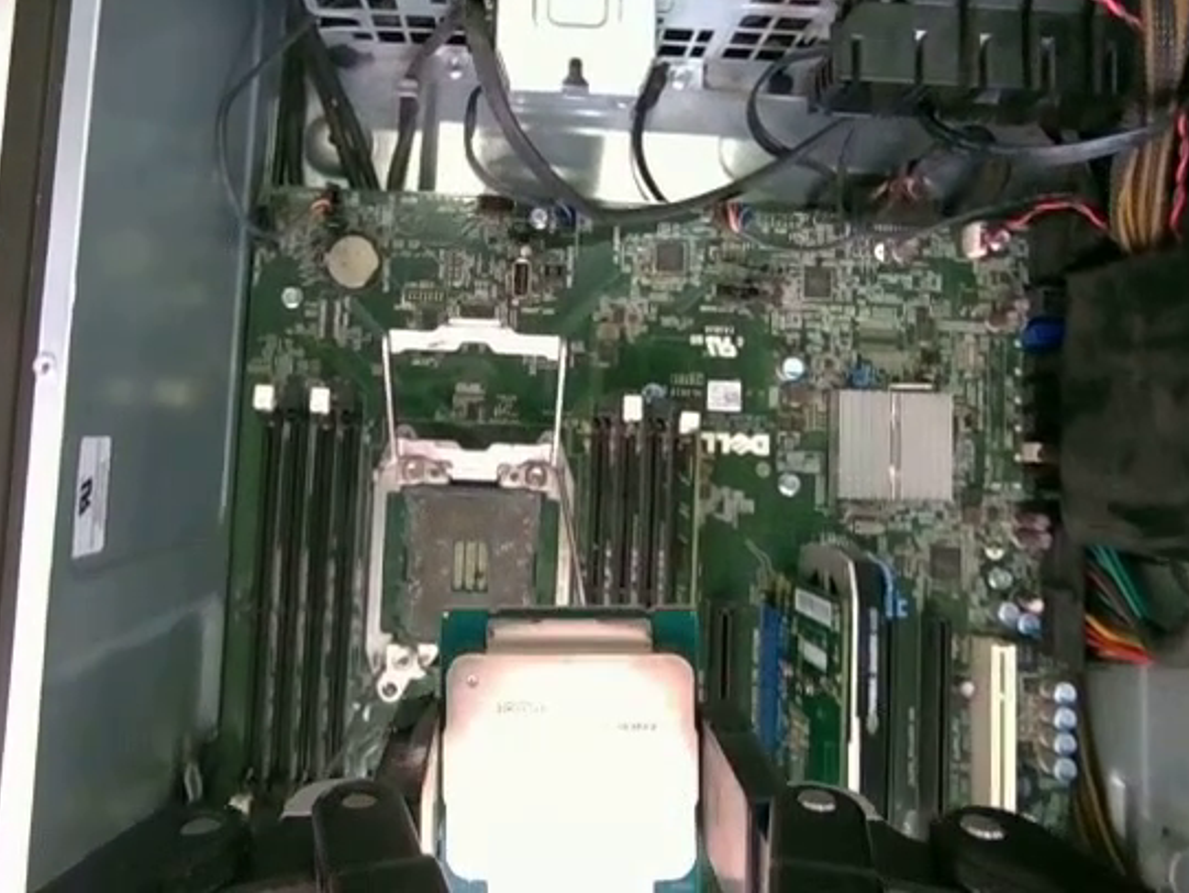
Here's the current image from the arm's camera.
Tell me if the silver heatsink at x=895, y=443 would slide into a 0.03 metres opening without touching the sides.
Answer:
no
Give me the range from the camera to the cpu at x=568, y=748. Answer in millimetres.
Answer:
145
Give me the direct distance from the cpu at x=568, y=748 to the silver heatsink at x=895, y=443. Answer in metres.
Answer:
0.227
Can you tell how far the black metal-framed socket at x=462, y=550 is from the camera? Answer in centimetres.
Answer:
32.8
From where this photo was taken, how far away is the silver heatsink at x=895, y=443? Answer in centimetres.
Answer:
32.5
